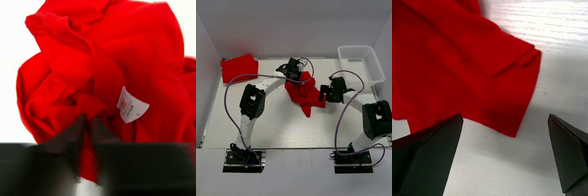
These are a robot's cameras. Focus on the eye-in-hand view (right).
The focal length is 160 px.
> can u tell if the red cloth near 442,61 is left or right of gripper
Left
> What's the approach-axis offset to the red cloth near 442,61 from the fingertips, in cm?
About 4.3 centimetres
